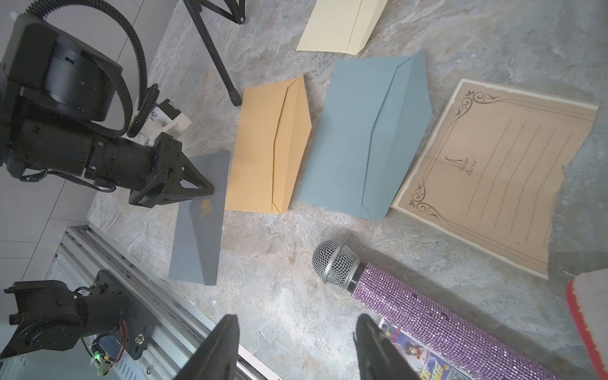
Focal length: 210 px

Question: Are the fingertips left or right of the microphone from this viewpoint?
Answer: left

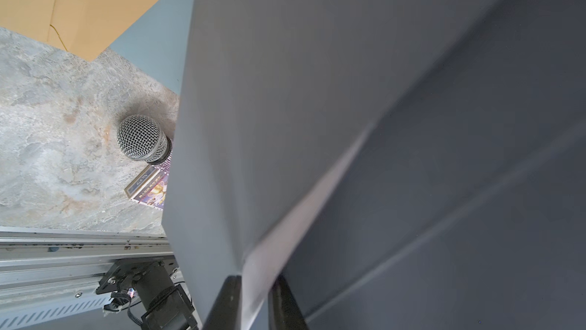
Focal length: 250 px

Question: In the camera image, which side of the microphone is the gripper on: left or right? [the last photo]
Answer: right

